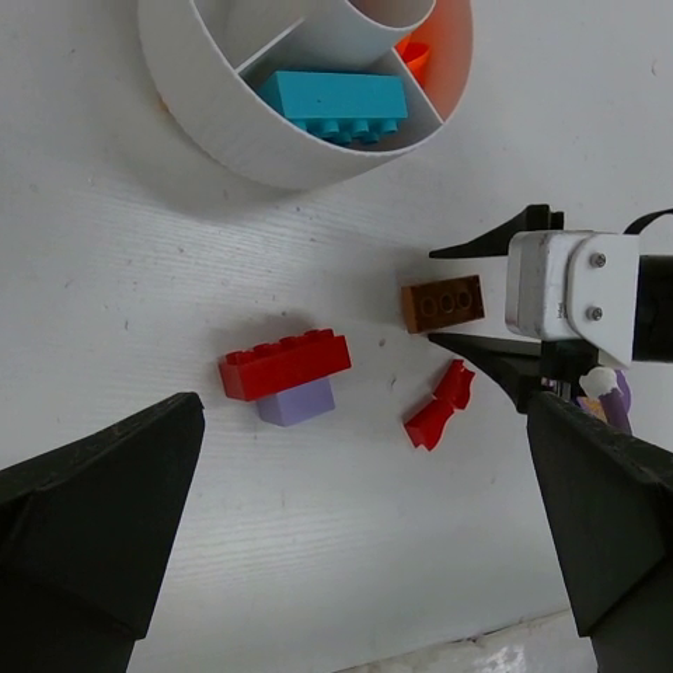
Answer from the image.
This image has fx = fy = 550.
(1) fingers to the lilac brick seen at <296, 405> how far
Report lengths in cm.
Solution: 14.8cm
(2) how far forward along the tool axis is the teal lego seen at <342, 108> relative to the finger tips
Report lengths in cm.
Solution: 14.6cm
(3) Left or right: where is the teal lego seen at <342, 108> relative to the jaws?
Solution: Left
